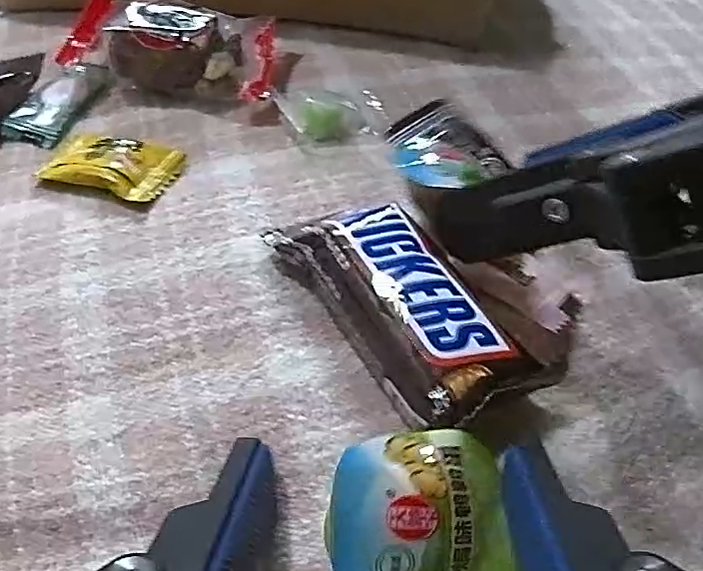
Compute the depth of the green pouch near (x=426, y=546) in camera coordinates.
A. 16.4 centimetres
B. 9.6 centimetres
B
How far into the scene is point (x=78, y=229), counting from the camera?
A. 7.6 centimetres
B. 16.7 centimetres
B
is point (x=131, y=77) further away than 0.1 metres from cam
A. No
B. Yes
B
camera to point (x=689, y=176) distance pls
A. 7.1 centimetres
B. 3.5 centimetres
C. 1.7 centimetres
A
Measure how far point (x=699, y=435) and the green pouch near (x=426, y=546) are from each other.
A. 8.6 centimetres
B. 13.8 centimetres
A
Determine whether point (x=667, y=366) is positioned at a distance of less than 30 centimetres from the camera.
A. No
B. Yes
B
